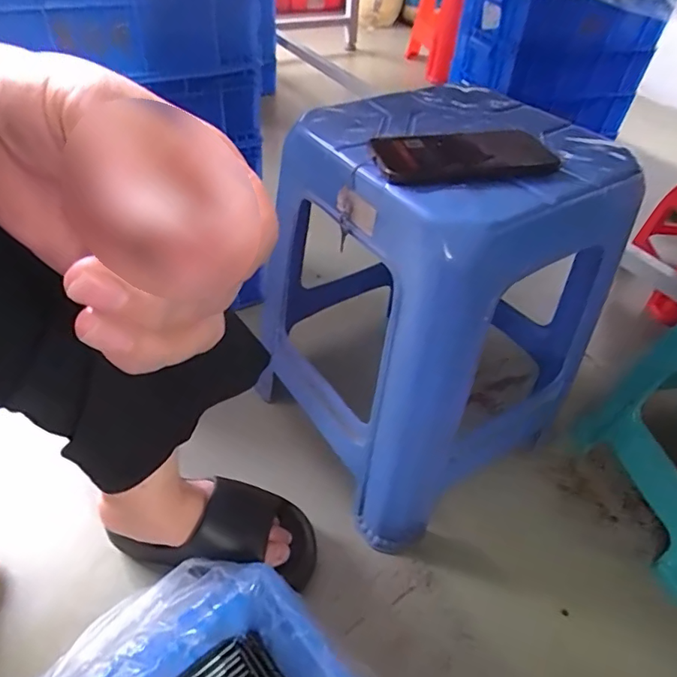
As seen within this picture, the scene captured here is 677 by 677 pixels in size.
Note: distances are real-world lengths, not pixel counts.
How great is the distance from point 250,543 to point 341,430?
0.162 meters

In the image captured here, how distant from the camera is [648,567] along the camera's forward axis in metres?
0.628

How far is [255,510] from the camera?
23.24 inches

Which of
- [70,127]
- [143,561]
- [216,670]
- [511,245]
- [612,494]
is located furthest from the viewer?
[612,494]

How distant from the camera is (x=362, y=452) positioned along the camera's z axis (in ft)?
1.907

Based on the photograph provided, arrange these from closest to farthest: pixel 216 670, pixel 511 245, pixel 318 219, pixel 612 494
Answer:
pixel 511 245 < pixel 216 670 < pixel 612 494 < pixel 318 219

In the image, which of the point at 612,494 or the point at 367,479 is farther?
the point at 612,494

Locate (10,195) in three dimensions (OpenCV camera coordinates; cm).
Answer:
(-11.8, -5.2, 17.9)

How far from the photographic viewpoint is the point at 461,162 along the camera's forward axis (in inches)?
17.00

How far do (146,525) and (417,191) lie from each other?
43.5cm

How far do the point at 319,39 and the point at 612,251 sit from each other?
218.2cm

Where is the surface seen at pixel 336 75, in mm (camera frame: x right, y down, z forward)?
(-6, -801, 1513)

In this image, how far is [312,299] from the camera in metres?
0.761

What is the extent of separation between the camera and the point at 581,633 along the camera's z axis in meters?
0.574

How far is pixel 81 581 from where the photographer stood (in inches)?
23.17

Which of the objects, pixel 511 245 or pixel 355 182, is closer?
pixel 511 245

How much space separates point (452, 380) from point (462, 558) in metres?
0.266

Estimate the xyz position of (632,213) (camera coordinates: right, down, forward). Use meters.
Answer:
(0.289, -0.123, 0.488)

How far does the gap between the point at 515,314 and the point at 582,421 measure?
208 millimetres

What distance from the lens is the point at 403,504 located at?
0.606 m

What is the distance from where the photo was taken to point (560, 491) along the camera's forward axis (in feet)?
2.332

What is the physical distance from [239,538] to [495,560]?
1.068 feet

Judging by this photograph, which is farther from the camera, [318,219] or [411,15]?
[411,15]
